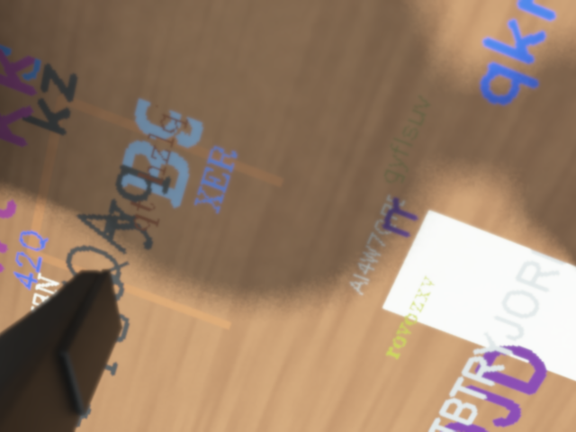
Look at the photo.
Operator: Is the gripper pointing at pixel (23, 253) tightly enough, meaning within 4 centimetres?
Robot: Nope
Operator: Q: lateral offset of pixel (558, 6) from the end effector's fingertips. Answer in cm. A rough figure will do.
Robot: 3 centimetres to the right
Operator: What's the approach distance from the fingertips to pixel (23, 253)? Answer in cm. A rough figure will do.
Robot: 2 centimetres
